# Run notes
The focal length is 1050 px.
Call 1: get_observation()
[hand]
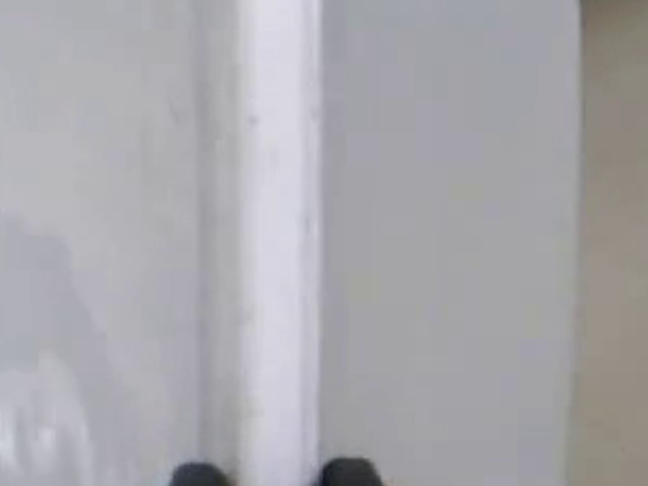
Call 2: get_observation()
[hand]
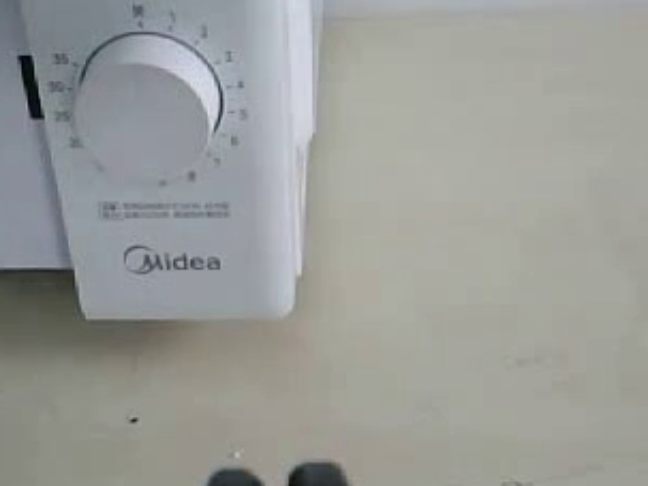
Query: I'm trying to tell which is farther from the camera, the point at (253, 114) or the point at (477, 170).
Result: The point at (477, 170).
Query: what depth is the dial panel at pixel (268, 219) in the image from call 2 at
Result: Approximately 36.2 cm.
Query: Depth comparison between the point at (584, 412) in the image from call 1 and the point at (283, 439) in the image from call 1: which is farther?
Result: The point at (584, 412) in the image from call 1.
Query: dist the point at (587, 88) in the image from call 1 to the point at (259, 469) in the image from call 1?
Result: Approximately 23.7 cm.
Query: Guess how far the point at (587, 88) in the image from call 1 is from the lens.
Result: Approximately 32.1 cm.
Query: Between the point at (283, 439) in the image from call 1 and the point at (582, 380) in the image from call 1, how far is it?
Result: Approximately 20.7 cm.
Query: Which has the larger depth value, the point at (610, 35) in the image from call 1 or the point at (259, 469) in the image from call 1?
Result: The point at (610, 35) in the image from call 1.
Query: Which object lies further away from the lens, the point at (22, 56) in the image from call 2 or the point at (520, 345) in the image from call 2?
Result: The point at (520, 345) in the image from call 2.
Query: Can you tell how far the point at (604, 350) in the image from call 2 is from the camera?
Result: Approximately 39.9 cm.
